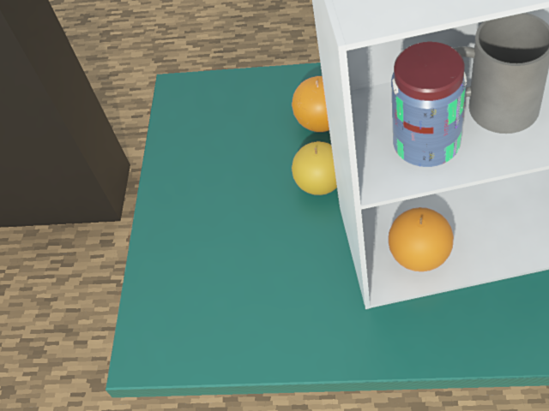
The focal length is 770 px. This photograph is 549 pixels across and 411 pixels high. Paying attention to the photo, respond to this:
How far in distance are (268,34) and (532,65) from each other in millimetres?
1962

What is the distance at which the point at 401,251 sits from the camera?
2.946ft

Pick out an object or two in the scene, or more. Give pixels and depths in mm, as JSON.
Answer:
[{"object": "jar", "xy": [428, 104], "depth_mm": 682}, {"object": "mug", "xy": [506, 84], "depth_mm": 713}]

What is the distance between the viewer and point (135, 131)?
2.43 m

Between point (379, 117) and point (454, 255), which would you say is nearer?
point (379, 117)

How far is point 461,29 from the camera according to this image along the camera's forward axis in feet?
2.57

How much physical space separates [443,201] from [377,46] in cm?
28.2

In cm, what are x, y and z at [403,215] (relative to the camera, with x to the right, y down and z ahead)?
(15.3, 1.2, 91.3)

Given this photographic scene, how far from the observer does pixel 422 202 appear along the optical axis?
3.263 ft

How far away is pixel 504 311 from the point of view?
900 millimetres

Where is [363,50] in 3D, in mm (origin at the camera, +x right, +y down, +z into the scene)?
(91, -159, 787)

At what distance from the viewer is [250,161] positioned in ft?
3.54

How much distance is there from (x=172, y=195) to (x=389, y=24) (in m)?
0.55

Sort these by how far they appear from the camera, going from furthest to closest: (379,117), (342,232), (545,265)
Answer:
(342,232), (545,265), (379,117)

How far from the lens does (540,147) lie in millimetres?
755

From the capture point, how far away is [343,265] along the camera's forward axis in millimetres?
965

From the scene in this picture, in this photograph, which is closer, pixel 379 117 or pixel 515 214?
pixel 379 117

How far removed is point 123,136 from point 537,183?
166.0 cm
